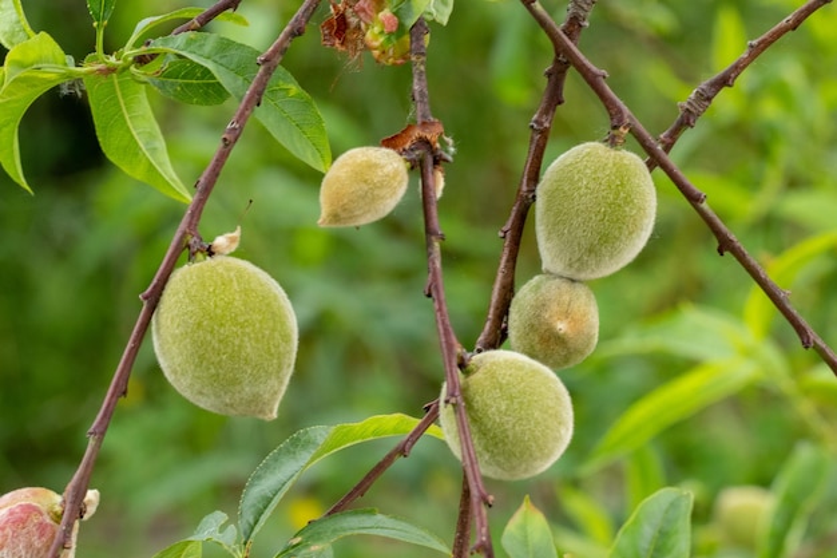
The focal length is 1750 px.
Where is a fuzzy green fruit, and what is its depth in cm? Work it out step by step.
Pixel: (226, 337)
Edges: (195, 264), (261, 418)
Span in the image = √((261 − 195)² + (418 − 264)²) = 168 px
True span ≈ 3.4 cm
Depth = focal length × true span ÷ span in the image = 1750 × 3.4 ÷ 168 = 35.4 cm
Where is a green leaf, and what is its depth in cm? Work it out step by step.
Pixel: (302, 459)
Edges: (238, 507), (409, 416)
Span in the image = √((409 − 238)² + (507 − 416)²) = 194 px
True span ≈ 4.1 cm
Depth = focal length × true span ÷ span in the image = 1750 × 4.1 ÷ 194 = 37.0 cm
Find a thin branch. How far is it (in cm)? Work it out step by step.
Pixel: (387, 460)
Edges: (324, 517), (437, 410)
Span in the image = √((437 − 324)² + (517 − 410)²) = 156 px
True span ≈ 3.2 cm
Depth = focal length × true span ÷ span in the image = 1750 × 3.2 ÷ 156 = 35.9 cm
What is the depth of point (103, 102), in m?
0.394
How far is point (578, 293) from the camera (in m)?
0.386
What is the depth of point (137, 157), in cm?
40.4
